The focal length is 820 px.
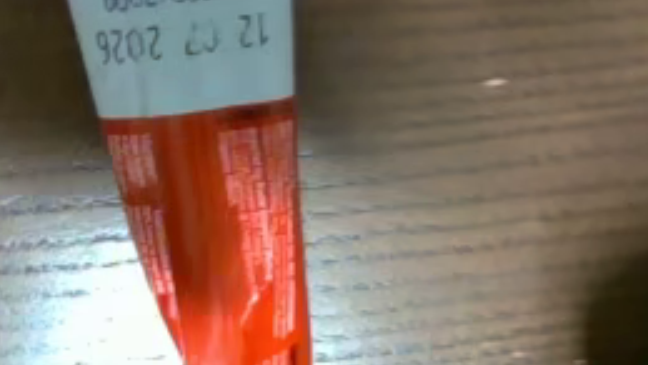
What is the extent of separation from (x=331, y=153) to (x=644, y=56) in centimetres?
5.5

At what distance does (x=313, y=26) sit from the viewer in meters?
0.124

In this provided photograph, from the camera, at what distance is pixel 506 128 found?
0.442 ft

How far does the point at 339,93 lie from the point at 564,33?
3.8 cm

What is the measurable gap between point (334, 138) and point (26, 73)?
47 millimetres

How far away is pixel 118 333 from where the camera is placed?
0.133m

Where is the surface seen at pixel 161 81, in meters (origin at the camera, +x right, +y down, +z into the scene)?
(-0.018, -0.011, 0.090)

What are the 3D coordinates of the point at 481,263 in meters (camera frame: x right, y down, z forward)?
(0.027, 0.014, 0.142)

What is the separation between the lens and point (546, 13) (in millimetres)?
130

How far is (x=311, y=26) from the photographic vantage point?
0.407 ft

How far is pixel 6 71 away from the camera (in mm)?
117

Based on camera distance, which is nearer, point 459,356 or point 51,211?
point 51,211

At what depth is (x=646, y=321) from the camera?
0.152 m

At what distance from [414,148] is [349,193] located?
0.013 meters

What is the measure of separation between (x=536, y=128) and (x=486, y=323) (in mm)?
36

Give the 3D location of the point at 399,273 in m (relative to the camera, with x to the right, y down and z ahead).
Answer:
(0.013, 0.016, 0.139)

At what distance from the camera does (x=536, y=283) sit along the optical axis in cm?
14.5

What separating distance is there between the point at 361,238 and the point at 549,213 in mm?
33

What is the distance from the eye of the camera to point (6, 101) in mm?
119
